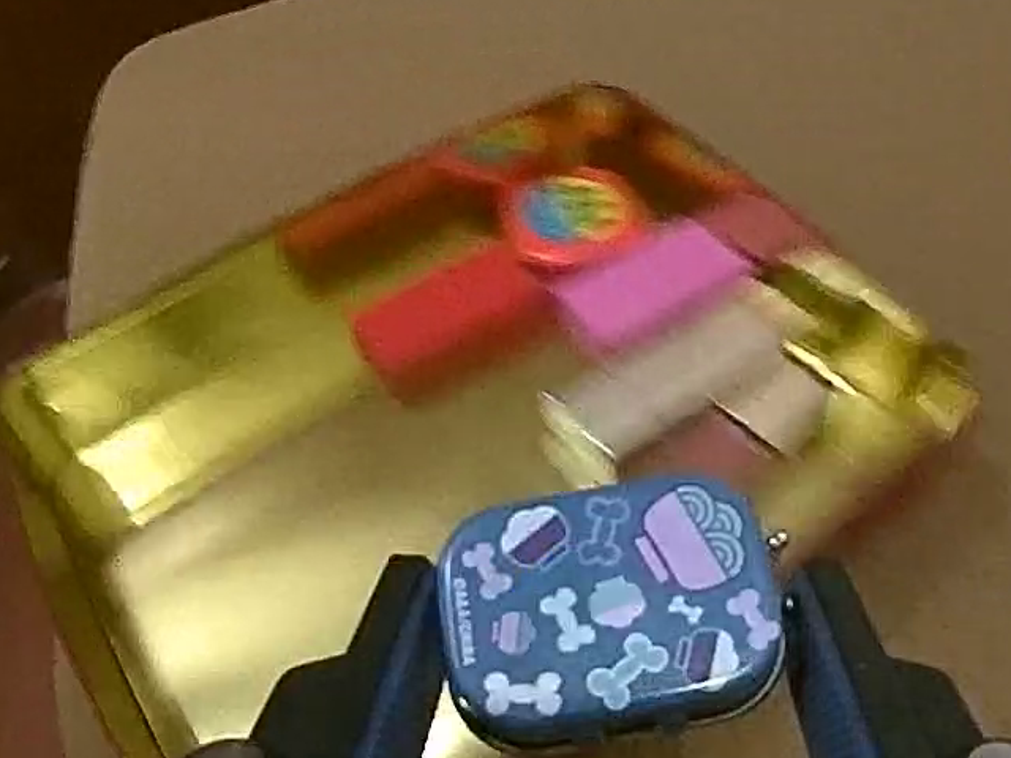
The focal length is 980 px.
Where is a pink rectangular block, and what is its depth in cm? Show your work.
Location: (676, 272)
Opposite edges: (568, 328), (724, 244)
Span in the image = √((724 - 568)² + (328 - 244)²) = 177 px
Physical span ≈ 5.9 cm
Depth = focal length · physical span / span in the image = 980 · 5.9 / 177 = 32.7 cm
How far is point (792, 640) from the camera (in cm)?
11.2
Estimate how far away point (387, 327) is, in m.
0.300
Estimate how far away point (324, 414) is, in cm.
29.8
